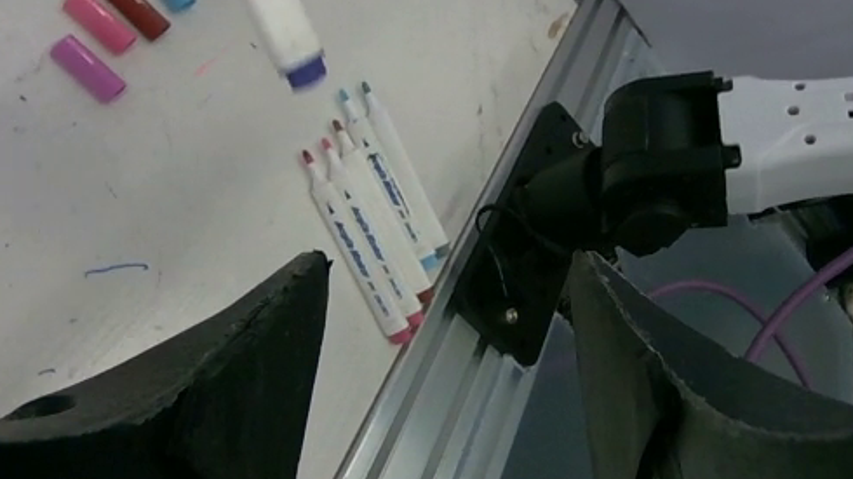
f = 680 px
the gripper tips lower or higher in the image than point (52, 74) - lower
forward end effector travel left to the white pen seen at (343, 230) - 4.8 inches
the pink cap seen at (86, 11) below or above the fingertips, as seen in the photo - above
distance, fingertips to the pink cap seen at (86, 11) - 9.4 inches
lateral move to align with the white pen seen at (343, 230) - left by 2.8 inches
